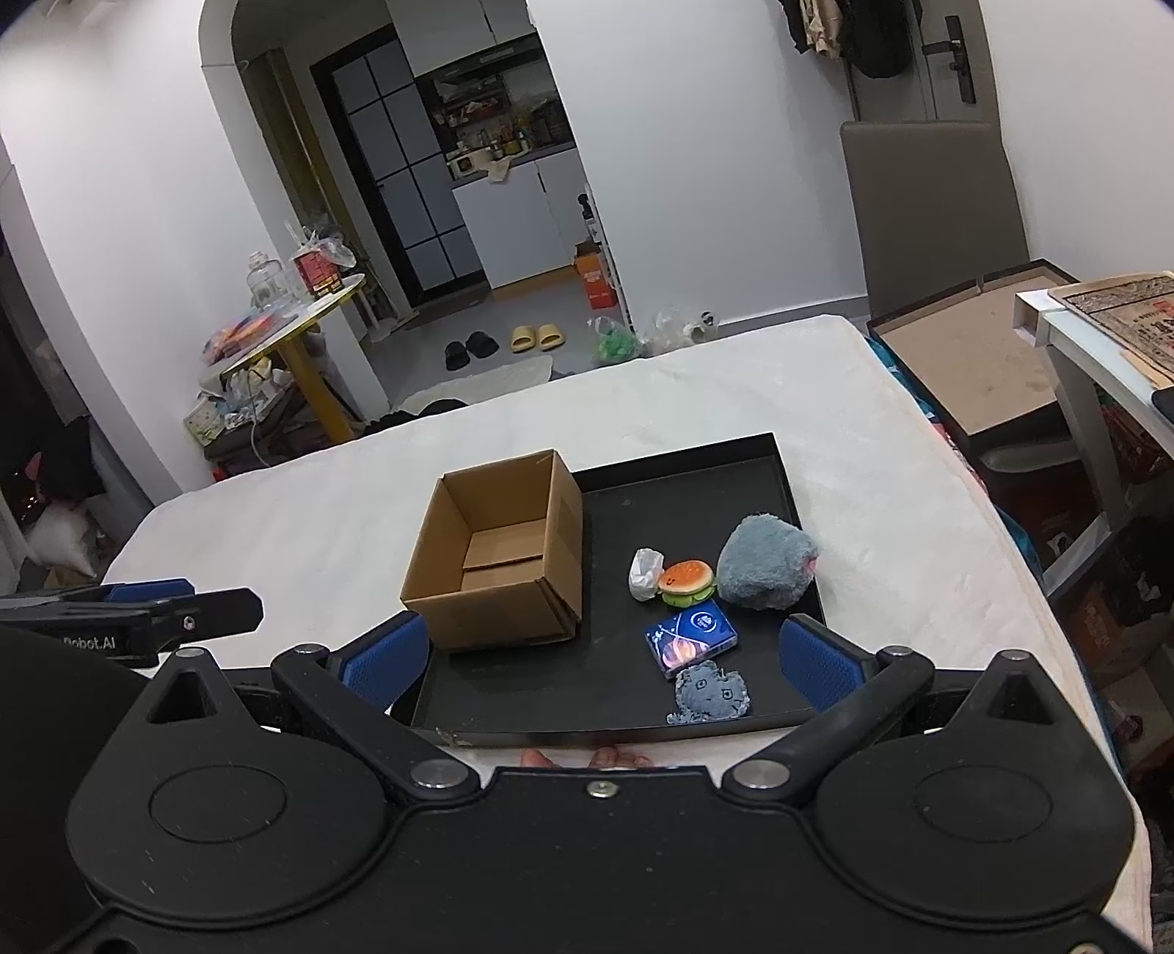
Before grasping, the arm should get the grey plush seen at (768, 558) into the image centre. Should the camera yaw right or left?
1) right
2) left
1
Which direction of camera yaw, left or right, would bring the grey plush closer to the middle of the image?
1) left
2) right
2
